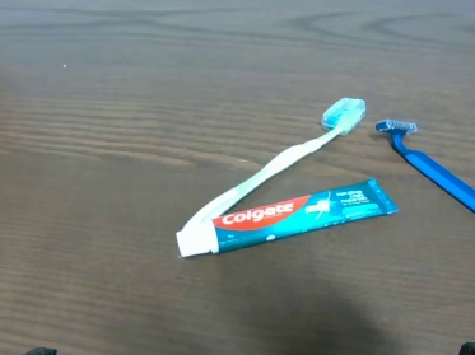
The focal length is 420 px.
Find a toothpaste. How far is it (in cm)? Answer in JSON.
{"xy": [246, 228], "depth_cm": 26.1}
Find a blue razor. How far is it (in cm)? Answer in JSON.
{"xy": [395, 127], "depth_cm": 32.4}
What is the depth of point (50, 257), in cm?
26.9
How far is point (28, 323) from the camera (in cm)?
23.9
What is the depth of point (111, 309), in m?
0.243
